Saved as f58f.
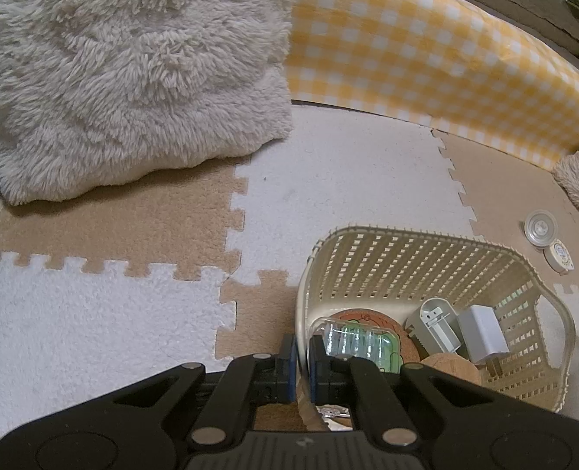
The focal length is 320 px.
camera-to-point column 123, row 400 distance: 6.8 centimetres.
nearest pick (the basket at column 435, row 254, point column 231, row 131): The basket at column 435, row 254.
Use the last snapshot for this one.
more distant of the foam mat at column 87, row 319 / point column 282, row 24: Point column 282, row 24.
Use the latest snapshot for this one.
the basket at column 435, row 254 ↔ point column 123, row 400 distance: 21.8 centimetres.
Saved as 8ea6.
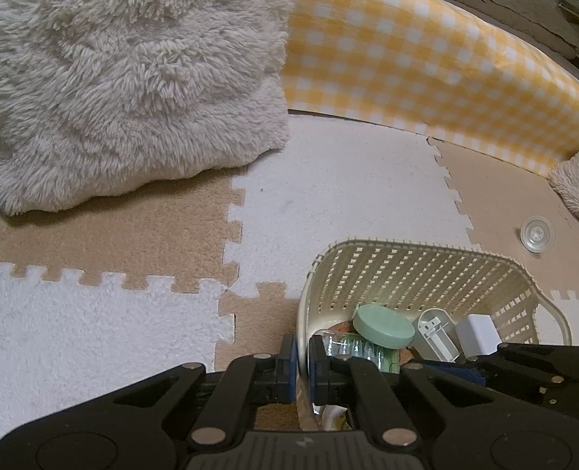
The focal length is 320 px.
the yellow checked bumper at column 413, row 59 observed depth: 36.4 centimetres.
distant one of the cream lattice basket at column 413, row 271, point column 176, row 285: Point column 176, row 285.
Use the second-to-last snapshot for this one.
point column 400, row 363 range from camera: 23.3 centimetres.
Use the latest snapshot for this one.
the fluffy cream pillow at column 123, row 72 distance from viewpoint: 21.3 centimetres.
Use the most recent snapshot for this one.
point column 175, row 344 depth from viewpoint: 23.4 centimetres.
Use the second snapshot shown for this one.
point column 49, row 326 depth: 21.8 centimetres.
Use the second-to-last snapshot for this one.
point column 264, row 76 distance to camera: 30.7 centimetres.
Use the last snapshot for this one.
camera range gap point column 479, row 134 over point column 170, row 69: 25.1 centimetres.
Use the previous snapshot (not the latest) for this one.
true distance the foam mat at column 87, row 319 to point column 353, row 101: 43.7 centimetres.
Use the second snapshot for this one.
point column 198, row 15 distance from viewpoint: 21.8 centimetres.
